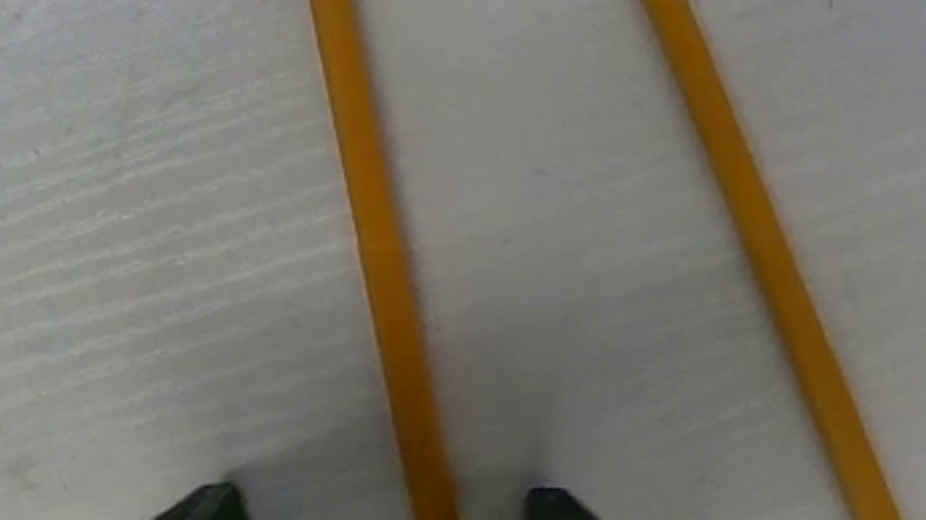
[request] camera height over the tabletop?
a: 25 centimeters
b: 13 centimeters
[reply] b
